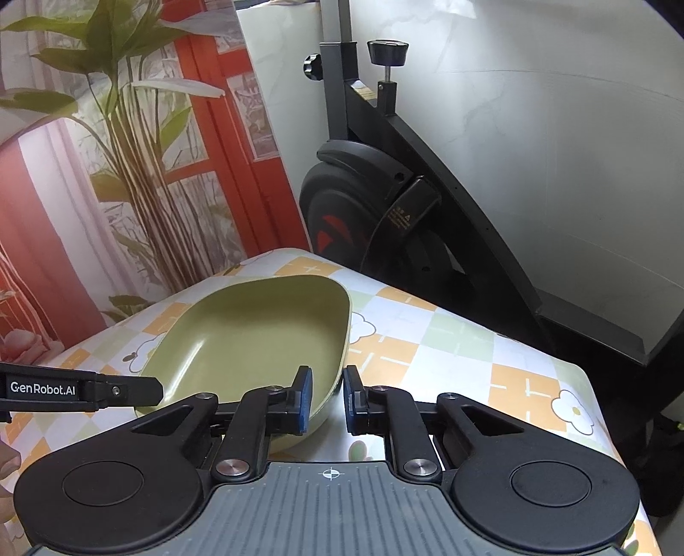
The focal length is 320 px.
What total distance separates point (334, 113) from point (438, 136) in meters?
0.302

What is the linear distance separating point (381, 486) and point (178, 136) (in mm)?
508

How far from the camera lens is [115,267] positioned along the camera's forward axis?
0.444 meters

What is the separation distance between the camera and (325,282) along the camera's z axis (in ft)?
0.684

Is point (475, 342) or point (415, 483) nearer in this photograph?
point (415, 483)

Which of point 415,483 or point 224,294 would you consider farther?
point 224,294

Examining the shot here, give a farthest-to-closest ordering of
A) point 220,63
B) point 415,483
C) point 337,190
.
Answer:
point 337,190 → point 220,63 → point 415,483

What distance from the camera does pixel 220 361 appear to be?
0.207 m

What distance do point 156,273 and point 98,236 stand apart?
0.407 ft

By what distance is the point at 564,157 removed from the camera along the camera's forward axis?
421 mm

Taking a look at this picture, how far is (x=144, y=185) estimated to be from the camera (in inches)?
16.26

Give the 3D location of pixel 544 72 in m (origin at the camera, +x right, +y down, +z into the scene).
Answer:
(0.382, -0.399, 0.355)

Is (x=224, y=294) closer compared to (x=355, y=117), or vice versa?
(x=224, y=294)

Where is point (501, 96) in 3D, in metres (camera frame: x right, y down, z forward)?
(0.338, -0.394, 0.462)

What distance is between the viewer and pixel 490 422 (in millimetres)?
73

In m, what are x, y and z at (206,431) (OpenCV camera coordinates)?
(-0.033, 0.036, 0.077)

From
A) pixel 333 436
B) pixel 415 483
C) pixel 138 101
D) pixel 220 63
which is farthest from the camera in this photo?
pixel 220 63

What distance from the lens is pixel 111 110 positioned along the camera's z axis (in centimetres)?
33.5

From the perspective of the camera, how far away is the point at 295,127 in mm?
792

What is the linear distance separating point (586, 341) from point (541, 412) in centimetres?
21.2

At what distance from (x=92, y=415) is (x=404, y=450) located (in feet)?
0.926

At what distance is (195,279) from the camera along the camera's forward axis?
50.8 centimetres

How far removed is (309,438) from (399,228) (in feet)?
1.127
